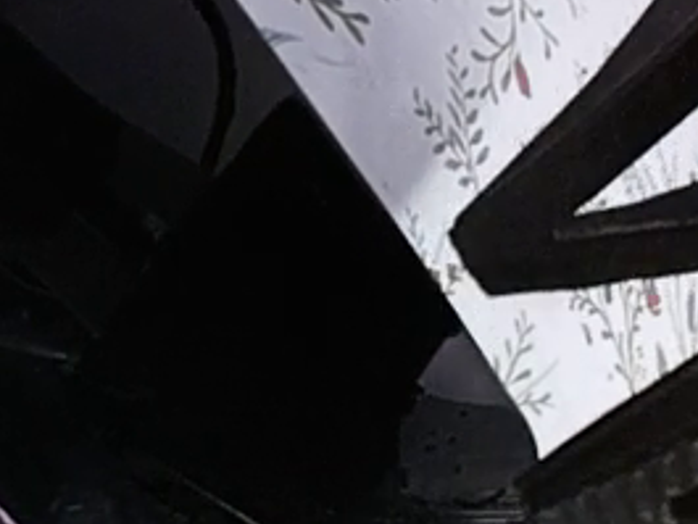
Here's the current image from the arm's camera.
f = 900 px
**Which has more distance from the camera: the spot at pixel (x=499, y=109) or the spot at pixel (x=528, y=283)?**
spot at pixel (x=499, y=109)

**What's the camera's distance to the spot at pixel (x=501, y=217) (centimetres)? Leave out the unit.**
13.7

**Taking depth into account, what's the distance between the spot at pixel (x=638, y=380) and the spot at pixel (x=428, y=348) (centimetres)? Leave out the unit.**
12.6

